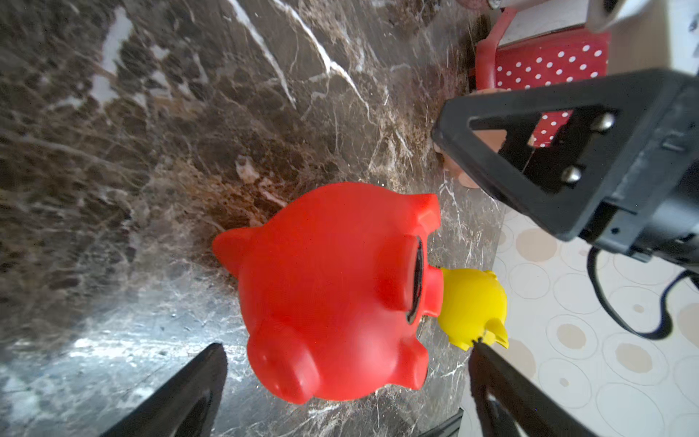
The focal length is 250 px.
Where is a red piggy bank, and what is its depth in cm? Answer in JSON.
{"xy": [332, 295], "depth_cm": 9.4}
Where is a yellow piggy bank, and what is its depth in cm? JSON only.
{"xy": [472, 302], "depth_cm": 37.2}
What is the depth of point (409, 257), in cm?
9.6
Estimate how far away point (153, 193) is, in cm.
11.9
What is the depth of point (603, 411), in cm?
58.4
